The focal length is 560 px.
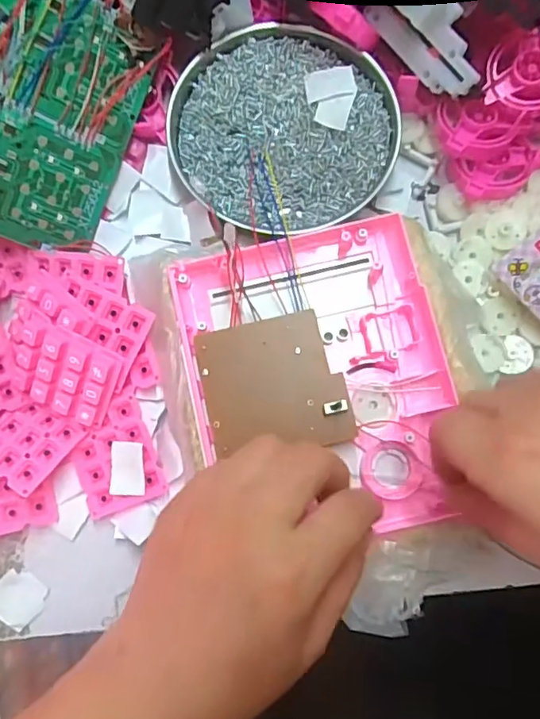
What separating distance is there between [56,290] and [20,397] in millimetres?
67

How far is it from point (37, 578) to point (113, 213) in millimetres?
222

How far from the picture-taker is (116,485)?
319 millimetres

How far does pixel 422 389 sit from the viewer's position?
0.986 feet

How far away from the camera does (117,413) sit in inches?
12.76

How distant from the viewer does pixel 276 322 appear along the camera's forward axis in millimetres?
305

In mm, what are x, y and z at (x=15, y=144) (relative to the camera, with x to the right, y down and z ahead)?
(-143, -121, 316)

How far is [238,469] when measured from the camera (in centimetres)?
23.2

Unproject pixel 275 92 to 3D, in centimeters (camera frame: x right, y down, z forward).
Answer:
(0.4, -16.8, 35.3)

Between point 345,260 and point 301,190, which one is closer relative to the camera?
point 345,260

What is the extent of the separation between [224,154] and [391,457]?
0.691 ft

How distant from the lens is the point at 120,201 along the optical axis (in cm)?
35.1

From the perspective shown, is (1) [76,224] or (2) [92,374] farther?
(1) [76,224]

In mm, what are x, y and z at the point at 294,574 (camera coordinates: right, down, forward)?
(9, 78, 204)

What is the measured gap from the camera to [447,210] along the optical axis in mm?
346

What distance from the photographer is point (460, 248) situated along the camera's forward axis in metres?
0.342

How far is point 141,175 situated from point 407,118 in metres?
0.172

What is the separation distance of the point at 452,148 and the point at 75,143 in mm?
220

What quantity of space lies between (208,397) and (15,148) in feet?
0.586

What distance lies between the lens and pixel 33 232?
32.9 cm
